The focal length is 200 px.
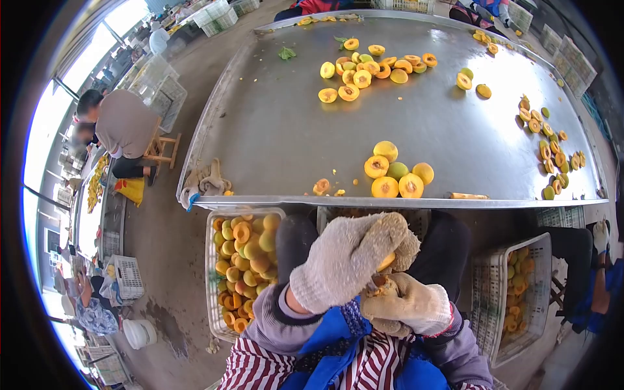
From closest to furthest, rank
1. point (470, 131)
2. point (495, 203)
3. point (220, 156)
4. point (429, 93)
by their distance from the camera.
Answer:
1. point (495, 203)
2. point (470, 131)
3. point (429, 93)
4. point (220, 156)

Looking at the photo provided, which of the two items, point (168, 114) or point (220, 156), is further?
point (168, 114)

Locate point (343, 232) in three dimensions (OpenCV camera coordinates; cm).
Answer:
(1.3, 3.1, 16.9)

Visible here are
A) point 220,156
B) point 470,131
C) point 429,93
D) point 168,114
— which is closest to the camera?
point 470,131

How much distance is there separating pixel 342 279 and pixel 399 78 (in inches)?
26.38

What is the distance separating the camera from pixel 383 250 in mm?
155

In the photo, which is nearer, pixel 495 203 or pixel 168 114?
pixel 495 203

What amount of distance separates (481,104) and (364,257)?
751mm

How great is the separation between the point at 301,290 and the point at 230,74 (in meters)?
1.009

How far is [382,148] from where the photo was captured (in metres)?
0.494

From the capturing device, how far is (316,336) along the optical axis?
0.331 m

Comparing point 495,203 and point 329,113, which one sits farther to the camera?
point 329,113

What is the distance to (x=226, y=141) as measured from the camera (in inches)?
25.06

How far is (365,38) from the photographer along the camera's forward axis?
0.688 m

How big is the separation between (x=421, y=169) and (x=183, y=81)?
8.791 ft

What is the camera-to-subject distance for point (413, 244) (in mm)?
177

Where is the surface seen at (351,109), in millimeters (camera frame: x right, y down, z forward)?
(74, -277, 586)

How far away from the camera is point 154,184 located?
1.219 meters

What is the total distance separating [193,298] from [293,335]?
45.44 inches

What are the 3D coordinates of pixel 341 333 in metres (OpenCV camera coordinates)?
(0.026, 0.267, 0.321)

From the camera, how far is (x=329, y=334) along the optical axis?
1.070 ft

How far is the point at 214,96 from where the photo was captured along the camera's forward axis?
0.685 metres

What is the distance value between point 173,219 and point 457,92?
1717mm
